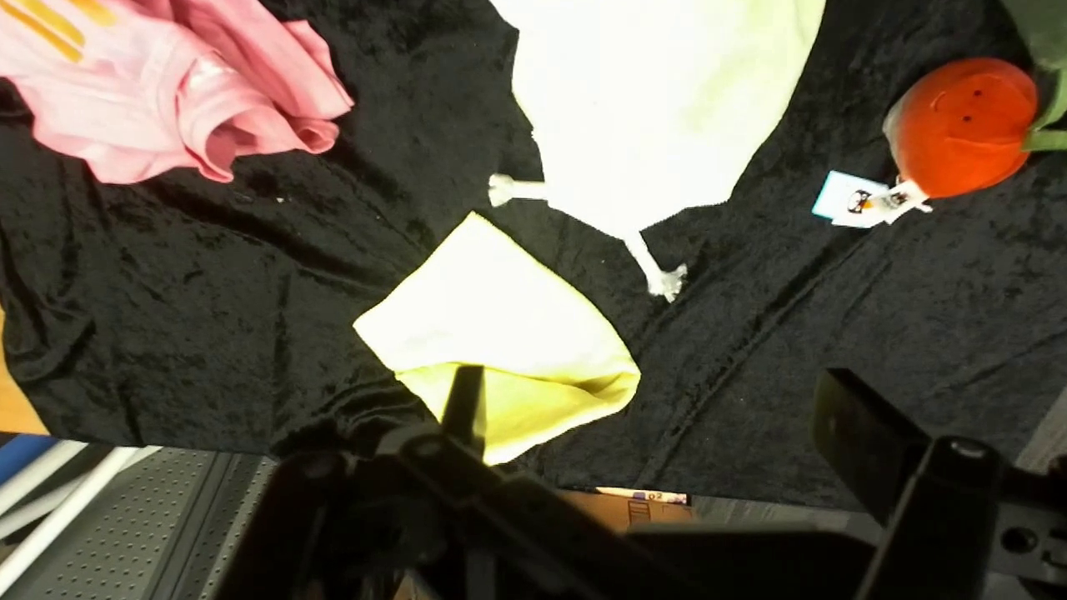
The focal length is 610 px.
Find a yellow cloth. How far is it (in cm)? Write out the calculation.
Pixel: (483, 309)
Edges: (423, 265), (575, 427)
Size in pixels = √((575 - 423)² + (427 - 265)²) = 222 px
True size ≈ 18.2 cm
Depth = focal length × true size / size in pixels = 610 × 18.2 / 222 = 50.0 cm
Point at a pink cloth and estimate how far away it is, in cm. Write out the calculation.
Pixel: (179, 82)
Edges: (20, 91), (345, 91)
Size in pixels = 345 - 20 = 325 px
True size ≈ 20.1 cm
Depth = focal length × true size / size in pixels = 610 × 20.1 / 325 = 37.7 cm
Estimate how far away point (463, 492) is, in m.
0.10
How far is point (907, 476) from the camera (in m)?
0.12
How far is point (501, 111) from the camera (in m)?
0.42
